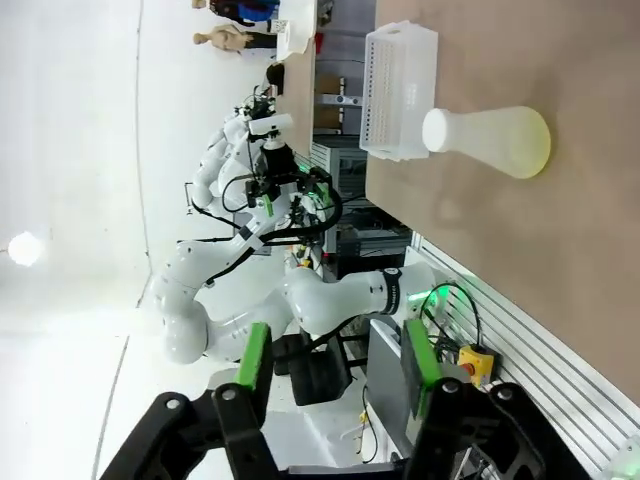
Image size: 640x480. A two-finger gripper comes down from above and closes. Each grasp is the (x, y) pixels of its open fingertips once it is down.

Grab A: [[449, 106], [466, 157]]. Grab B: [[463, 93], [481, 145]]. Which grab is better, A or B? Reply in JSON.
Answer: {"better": "A", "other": "slips"}

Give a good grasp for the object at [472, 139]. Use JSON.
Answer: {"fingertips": [[452, 164], [461, 101]]}

